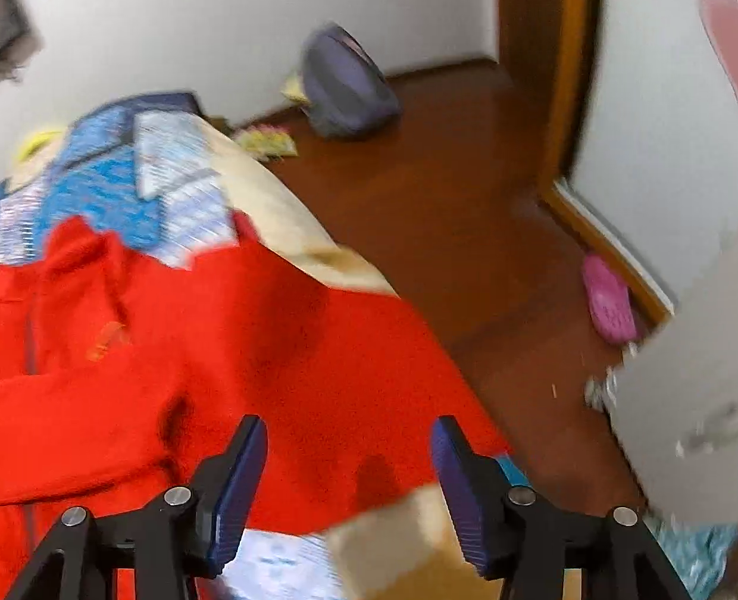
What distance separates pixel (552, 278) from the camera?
Roughly 81.5 cm.
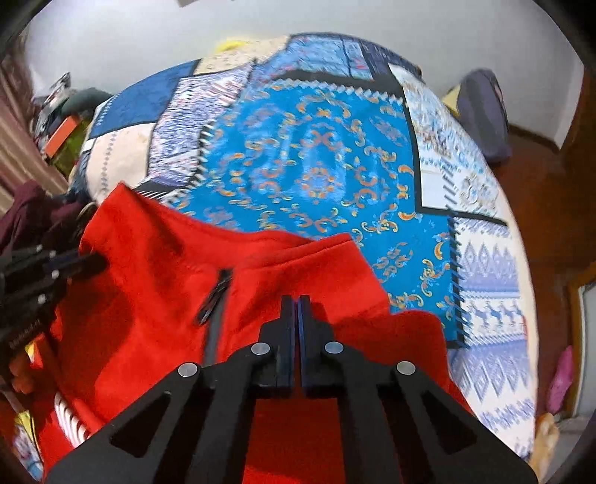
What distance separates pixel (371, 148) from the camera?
Roughly 19.6 cm.
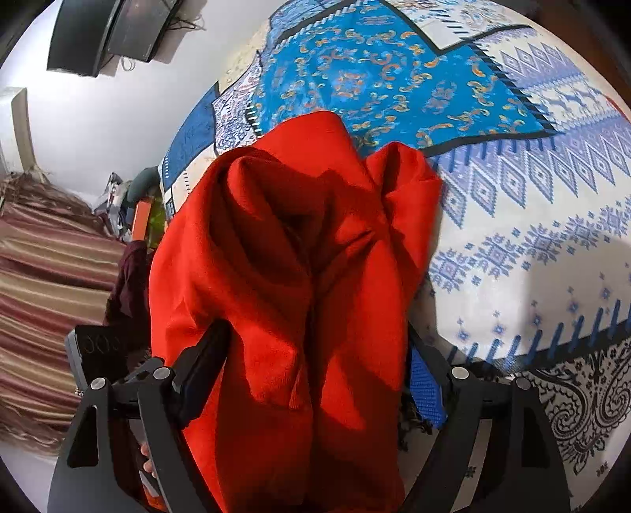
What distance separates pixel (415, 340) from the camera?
Roughly 9.0 cm.
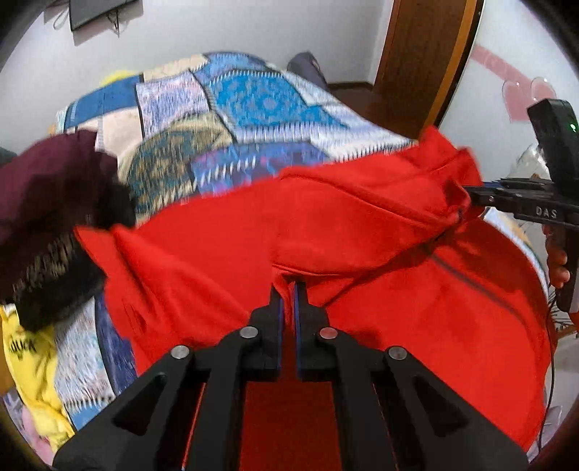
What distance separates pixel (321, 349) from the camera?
Roughly 7.4 cm.
